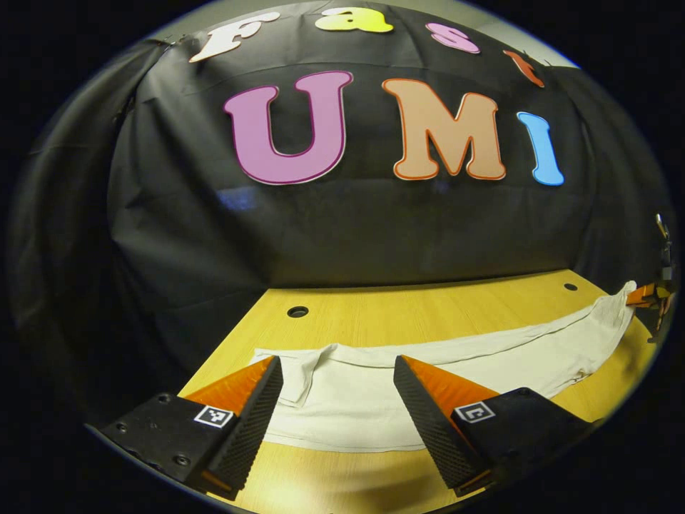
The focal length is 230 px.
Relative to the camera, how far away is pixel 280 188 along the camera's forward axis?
19.15 inches

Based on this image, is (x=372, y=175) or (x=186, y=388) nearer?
(x=186, y=388)

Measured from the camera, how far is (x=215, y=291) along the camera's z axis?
23.57 inches

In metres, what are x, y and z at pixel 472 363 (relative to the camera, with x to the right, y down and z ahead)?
(0.203, 0.187, 0.278)

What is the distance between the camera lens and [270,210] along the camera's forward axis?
0.513 metres

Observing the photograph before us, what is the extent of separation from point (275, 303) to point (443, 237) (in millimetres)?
475

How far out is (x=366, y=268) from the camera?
0.577 metres

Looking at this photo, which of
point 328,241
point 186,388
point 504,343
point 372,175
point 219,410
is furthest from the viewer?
point 328,241

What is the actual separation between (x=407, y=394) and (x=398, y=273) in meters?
0.490

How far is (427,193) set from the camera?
1.554 ft

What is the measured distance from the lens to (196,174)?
1.520 feet

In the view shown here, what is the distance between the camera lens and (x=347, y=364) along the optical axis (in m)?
0.326

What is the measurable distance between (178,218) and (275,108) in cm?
40.6

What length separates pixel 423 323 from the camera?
1.416 ft

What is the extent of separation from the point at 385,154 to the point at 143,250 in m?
0.729

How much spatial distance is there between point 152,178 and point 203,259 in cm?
31.9

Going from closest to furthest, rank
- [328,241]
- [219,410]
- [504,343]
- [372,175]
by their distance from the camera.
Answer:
[219,410]
[504,343]
[372,175]
[328,241]

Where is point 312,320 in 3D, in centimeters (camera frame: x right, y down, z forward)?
(-6.7, 16.2, 48.7)

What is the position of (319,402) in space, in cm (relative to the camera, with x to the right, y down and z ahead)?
(-3.0, 21.9, 24.6)

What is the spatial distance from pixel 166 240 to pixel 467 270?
33.55 inches

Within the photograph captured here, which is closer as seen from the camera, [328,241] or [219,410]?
[219,410]

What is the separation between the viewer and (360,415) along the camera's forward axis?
0.712 ft

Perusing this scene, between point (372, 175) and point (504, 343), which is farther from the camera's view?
point (372, 175)
